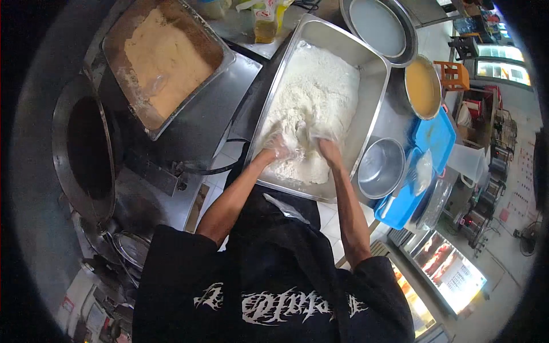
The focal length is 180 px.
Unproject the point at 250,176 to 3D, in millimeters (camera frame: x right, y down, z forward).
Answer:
(-70, 16, 430)

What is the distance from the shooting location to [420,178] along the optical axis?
67.3 centimetres

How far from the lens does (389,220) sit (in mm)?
780

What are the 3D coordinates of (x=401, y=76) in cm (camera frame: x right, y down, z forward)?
(55.3, -42.5, 57.1)

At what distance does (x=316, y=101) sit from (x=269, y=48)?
0.800ft

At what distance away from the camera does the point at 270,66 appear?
0.519m

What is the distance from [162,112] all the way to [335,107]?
1.932ft

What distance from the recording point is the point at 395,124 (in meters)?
0.635

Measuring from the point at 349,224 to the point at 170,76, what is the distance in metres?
0.692

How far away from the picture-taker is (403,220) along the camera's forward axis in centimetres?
83.1

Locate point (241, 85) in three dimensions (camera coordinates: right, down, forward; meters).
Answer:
(-0.124, -0.277, 0.515)

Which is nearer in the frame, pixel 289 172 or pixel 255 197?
pixel 255 197

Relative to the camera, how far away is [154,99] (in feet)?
1.436

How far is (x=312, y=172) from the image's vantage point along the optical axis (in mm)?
619

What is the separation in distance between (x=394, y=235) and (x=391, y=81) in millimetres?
2080

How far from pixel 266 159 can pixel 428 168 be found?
792 mm

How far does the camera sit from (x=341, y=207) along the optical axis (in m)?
0.438

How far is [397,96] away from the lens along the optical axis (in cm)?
60.8

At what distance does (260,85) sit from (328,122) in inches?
13.16
